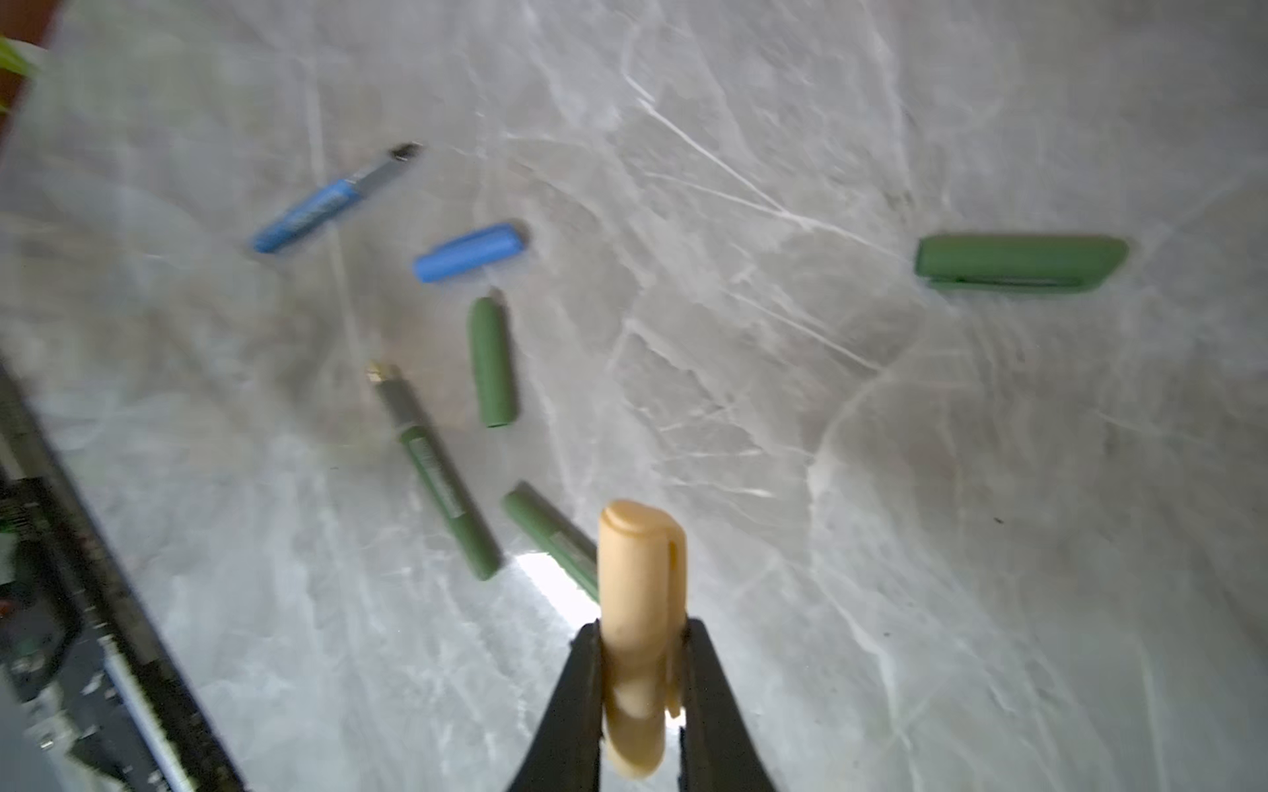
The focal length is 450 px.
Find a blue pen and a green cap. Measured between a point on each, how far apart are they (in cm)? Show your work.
Blue pen: pixel (337, 196), depth: about 24.7 cm
Green cap: pixel (486, 320), depth: about 21.3 cm
Offset across the image: about 11.7 cm
Depth offset = 24.7 - 21.3 = 3.4 cm
Distance = sqrt(offset across the image^2 + depth offset^2) = sqrt(11.7^2 + 3.4^2) = 12.2 cm
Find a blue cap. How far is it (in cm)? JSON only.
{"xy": [486, 245], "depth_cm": 21.4}
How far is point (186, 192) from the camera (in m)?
0.299
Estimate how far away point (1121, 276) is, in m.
0.151
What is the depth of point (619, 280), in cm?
20.4
